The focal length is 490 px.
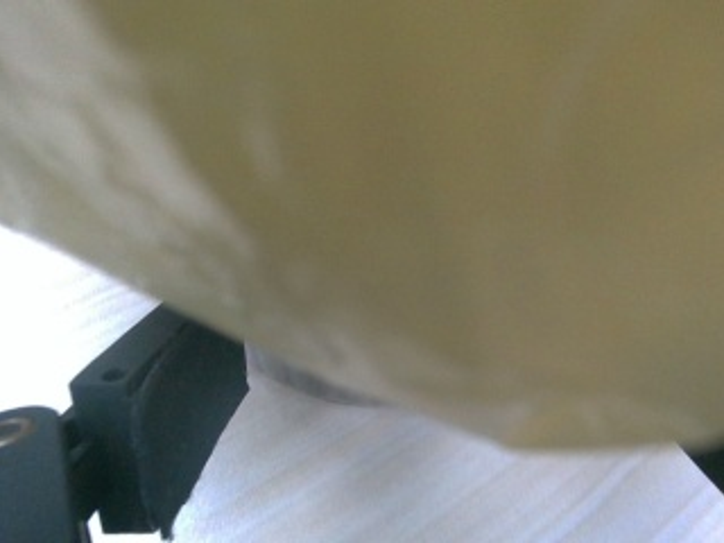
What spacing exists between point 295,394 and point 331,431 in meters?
0.018

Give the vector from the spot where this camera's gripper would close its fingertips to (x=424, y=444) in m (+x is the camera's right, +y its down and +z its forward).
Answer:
(0.006, 0.053, 0.056)

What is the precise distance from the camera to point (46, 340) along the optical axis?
17.2 cm

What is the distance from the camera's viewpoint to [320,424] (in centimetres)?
16.9

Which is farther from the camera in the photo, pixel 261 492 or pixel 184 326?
pixel 261 492

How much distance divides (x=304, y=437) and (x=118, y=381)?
110 millimetres

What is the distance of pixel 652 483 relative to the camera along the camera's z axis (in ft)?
0.563

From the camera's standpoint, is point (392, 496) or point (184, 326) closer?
point (184, 326)

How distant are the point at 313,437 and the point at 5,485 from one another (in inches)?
4.68

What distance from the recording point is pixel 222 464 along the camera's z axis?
0.159 metres

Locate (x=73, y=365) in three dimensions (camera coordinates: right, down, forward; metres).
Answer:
(-0.096, 0.031, 0.169)

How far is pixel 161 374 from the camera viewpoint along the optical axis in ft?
0.227

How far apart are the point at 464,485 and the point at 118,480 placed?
0.127 metres

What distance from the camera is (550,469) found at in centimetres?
17.0

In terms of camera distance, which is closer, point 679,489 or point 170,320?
point 170,320

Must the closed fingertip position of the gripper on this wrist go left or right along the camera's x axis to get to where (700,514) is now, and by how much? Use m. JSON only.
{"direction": "right", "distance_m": 0.105}

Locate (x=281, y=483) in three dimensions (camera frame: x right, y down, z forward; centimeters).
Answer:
(-2.6, 6.8, 15.8)

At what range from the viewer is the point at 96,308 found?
180mm

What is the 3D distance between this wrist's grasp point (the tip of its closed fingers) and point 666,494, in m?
0.132

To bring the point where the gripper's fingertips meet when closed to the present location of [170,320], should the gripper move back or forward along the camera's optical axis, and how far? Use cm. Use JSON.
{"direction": "back", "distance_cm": 3.3}

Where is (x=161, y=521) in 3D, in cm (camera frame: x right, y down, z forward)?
(-2.8, 3.5, 7.0)

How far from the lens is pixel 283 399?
0.562 feet

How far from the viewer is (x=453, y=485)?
6.45 inches

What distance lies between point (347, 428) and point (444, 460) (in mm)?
35
